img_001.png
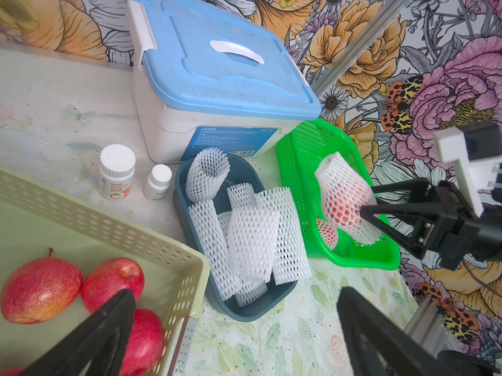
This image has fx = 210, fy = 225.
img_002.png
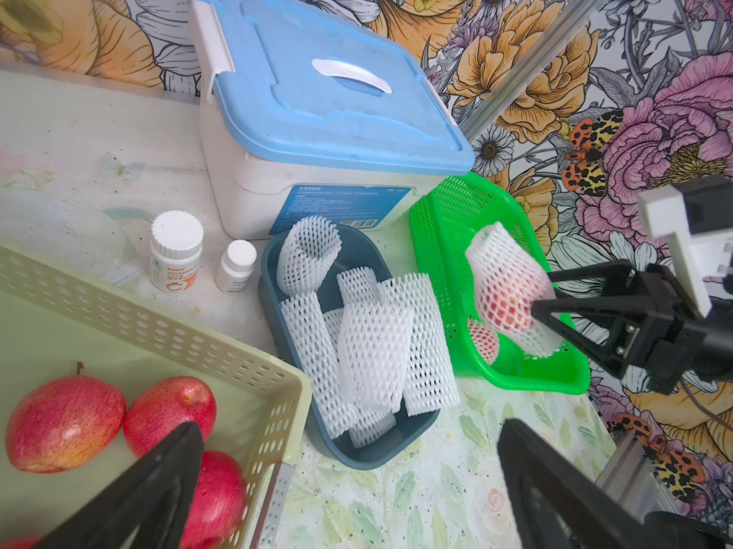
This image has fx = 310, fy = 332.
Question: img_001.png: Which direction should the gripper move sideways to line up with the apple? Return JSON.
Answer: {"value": "left"}

